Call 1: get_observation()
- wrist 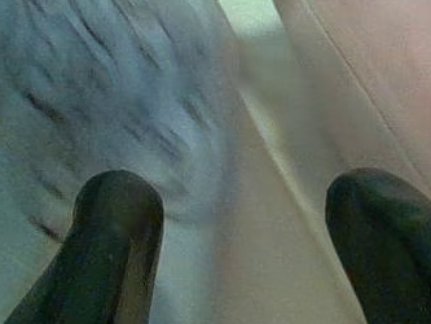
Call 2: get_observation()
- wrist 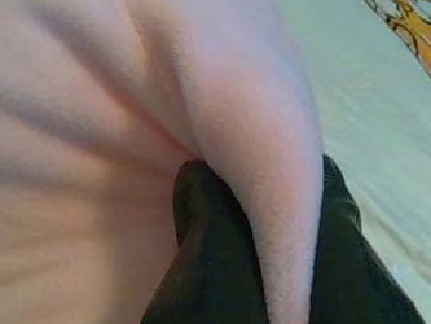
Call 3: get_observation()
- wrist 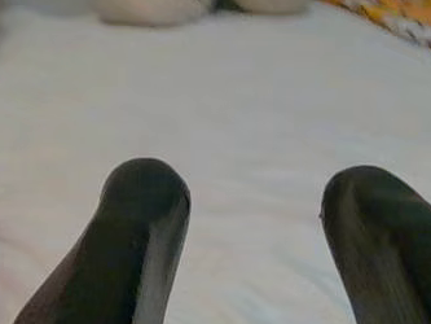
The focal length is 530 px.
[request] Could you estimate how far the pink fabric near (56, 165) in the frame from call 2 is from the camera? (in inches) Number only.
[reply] 4.6
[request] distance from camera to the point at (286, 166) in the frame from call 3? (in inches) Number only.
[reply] 21.5
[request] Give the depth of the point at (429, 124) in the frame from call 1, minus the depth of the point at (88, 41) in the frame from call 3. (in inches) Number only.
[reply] -28.2
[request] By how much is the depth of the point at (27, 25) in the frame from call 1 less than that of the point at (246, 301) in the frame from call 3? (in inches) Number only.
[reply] 9.7
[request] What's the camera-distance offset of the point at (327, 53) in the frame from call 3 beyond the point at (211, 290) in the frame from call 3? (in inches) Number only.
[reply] 20.9
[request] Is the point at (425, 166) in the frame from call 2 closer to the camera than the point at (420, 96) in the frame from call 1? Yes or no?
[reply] No.
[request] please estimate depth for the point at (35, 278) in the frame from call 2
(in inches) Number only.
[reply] 4.6
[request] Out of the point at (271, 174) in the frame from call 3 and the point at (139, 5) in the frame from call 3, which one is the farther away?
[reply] point at (139, 5) in the frame from call 3
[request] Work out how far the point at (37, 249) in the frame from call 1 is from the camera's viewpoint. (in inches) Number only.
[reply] 4.2
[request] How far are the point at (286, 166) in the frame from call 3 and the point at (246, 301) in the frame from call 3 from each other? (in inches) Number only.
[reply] 8.3
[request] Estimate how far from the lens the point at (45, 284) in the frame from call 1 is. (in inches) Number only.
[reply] 2.8
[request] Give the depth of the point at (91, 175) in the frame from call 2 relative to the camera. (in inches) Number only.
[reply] 4.6
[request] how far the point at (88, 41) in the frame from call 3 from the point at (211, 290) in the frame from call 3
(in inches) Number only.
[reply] 25.7
